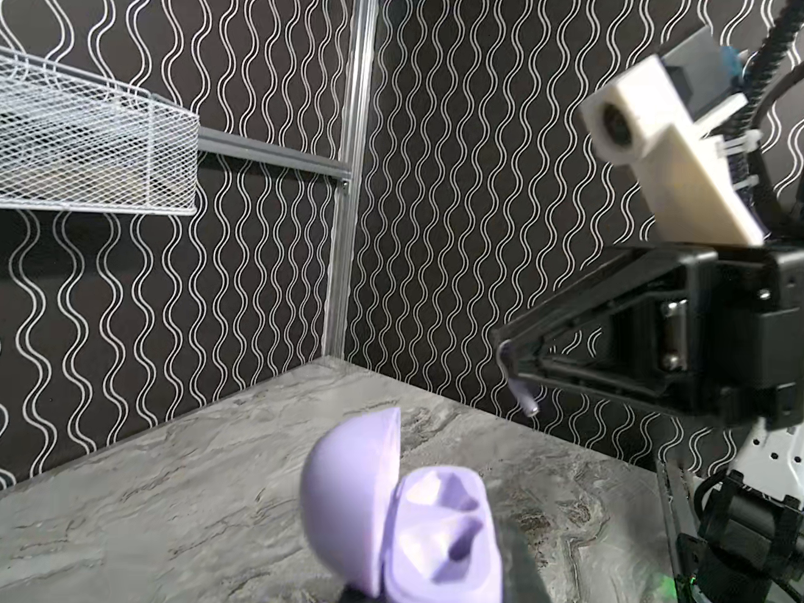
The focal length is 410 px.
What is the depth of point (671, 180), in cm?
17.3
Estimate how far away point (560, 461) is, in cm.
69.7
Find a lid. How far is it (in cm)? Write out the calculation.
Pixel: (352, 464)
Opposite edges: (300, 489), (391, 502)
Apparent size = sqrt((391 - 300)^2 + (502 - 489)^2) = 92 px
Actual size: about 1.7 cm
Distance from the camera = focal length * actual size / apparent size = 410 * 1.7 / 92 = 7.6 cm
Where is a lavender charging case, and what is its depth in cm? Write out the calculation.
Pixel: (405, 538)
Opposite edges: (354, 587), (489, 508)
Apparent size = sqrt((489 - 354)^2 + (587 - 508)^2) = 156 px
Actual size: about 2.7 cm
Distance from the camera = focal length * actual size / apparent size = 410 * 2.7 / 156 = 7.1 cm
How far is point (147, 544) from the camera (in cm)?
42.0
